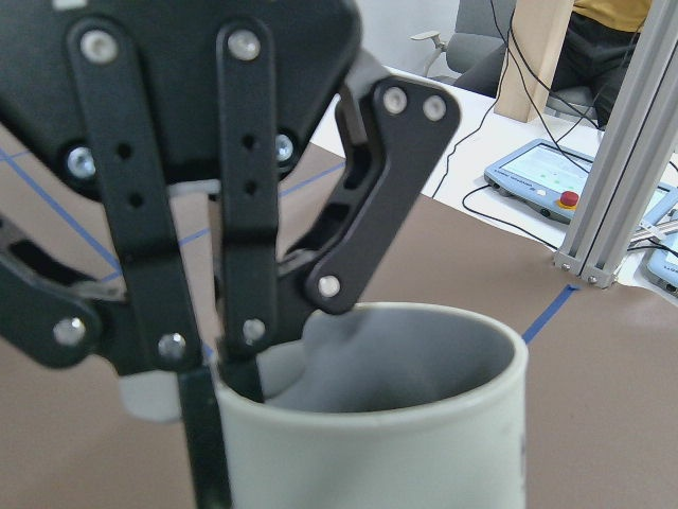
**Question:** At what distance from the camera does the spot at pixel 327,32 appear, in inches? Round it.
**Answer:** 4

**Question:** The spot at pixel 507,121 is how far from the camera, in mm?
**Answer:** 1206

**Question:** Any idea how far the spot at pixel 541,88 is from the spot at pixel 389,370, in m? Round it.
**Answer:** 1.20

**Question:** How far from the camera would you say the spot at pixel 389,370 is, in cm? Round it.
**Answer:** 15

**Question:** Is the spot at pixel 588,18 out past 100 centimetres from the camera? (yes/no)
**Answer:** Yes.

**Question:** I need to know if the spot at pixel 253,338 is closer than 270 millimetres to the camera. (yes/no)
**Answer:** Yes.

